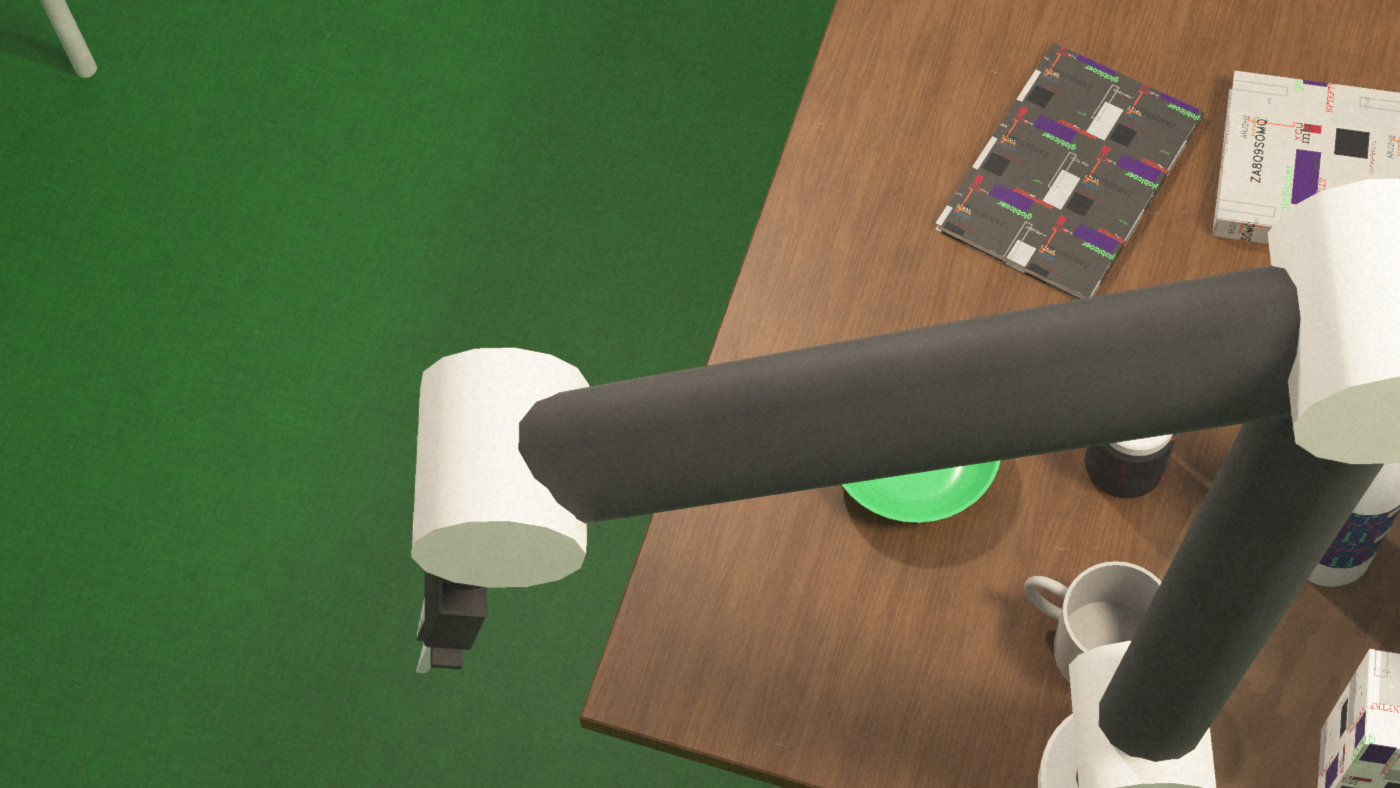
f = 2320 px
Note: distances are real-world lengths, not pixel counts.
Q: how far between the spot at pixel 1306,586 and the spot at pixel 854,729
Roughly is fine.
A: I'd say 0.4 m.
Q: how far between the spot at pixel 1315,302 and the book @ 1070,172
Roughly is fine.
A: I'd say 1.0 m.
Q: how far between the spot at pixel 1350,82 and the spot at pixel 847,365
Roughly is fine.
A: I'd say 1.1 m.
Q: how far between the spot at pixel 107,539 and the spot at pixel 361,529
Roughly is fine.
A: I'd say 0.3 m.
